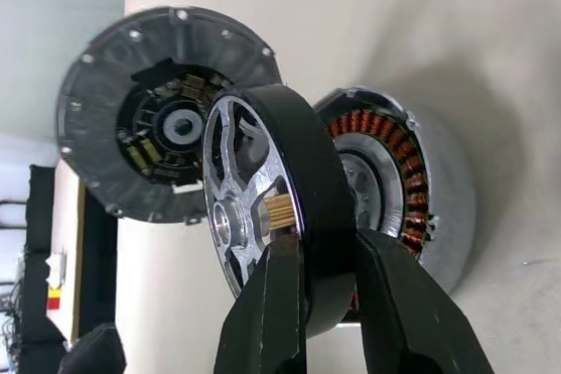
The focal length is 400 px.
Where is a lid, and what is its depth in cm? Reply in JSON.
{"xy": [166, 127], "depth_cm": 14.7}
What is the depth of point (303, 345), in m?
0.064
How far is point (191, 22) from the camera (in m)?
0.127
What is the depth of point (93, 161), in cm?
13.9
